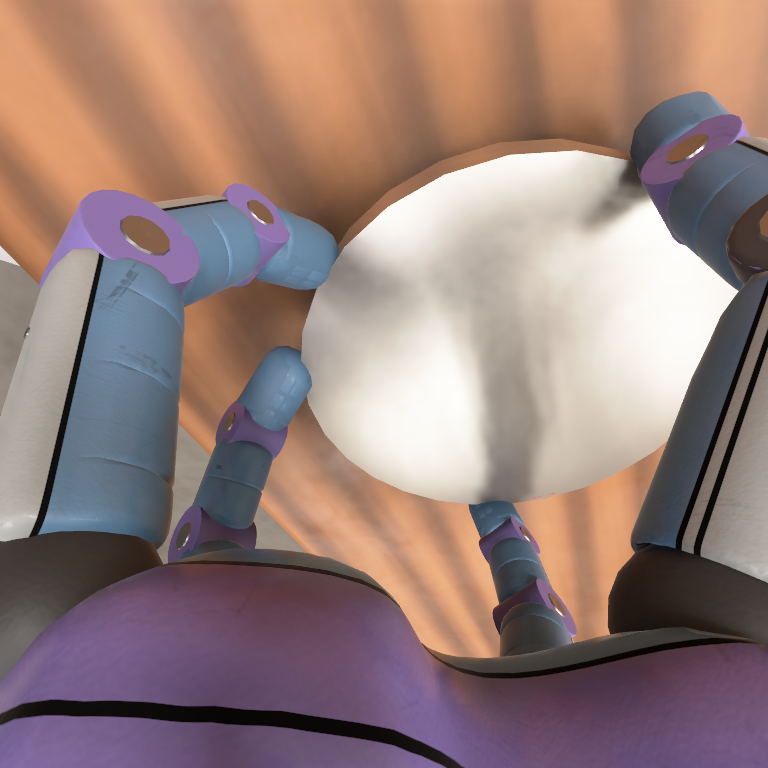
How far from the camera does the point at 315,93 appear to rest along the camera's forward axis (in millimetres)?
135

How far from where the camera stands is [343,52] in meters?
0.13

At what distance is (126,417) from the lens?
6.0cm

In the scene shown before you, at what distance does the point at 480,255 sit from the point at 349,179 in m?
0.06

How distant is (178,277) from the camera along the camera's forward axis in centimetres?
8.2

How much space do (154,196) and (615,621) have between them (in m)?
0.18

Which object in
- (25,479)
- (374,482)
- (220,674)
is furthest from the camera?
(374,482)

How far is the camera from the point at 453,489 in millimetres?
205

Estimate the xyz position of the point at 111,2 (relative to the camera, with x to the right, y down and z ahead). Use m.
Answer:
(-0.077, -0.107, 0.122)

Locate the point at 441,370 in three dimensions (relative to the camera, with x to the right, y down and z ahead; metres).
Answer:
(0.021, -0.005, 0.157)

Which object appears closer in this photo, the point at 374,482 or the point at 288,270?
the point at 288,270

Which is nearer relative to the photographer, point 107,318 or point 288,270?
point 107,318

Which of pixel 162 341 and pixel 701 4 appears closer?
pixel 162 341

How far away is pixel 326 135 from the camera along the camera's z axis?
142 millimetres

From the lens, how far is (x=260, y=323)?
0.19m

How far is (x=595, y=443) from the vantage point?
0.18 meters

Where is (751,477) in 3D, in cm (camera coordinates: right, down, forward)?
(4.2, 1.1, 5.0)

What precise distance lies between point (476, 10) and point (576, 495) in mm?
238

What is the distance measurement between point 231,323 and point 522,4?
14.8 centimetres

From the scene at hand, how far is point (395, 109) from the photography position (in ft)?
0.45

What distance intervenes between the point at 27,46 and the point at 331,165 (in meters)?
0.09

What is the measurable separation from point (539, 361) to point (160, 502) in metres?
0.13

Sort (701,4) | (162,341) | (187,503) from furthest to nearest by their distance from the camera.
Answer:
(187,503) > (701,4) > (162,341)
